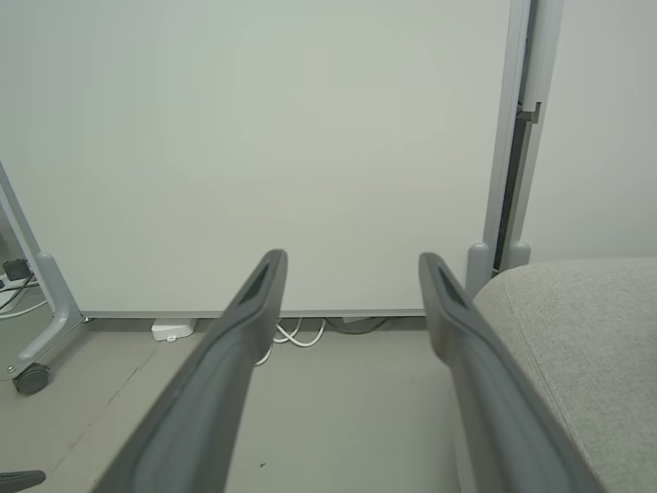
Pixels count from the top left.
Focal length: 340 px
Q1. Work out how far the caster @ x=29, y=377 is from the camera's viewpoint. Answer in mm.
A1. Along the camera's viewing axis, the caster @ x=29, y=377 is 720 mm out.

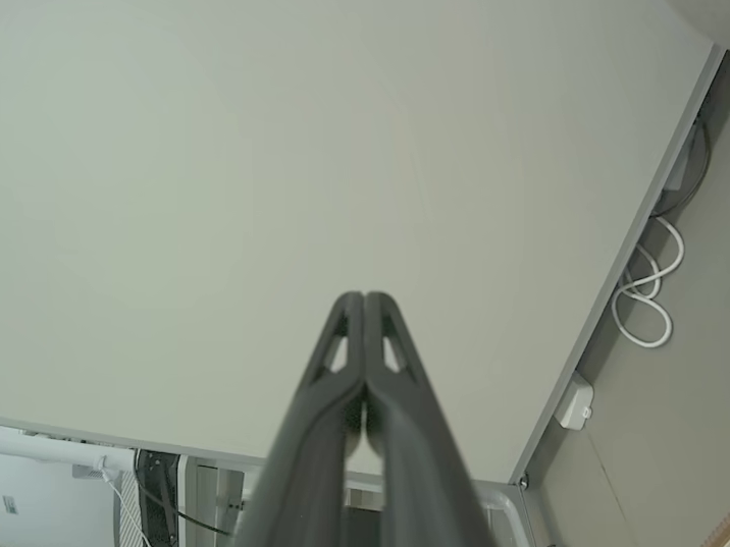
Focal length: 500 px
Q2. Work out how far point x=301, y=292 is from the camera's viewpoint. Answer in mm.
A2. Along the camera's viewing axis, point x=301, y=292 is 804 mm out.

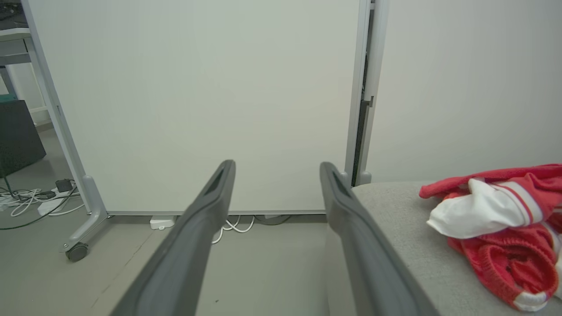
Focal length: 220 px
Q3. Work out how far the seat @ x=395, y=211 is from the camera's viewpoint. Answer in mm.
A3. Along the camera's viewing axis, the seat @ x=395, y=211 is 371 mm out.

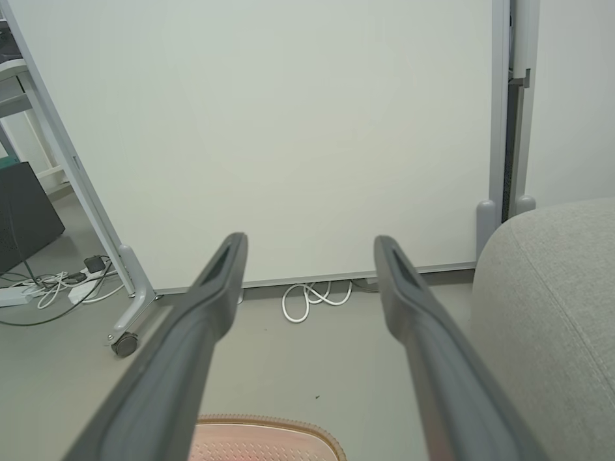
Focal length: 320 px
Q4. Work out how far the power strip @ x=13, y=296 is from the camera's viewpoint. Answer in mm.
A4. Along the camera's viewing axis, the power strip @ x=13, y=296 is 1272 mm out.

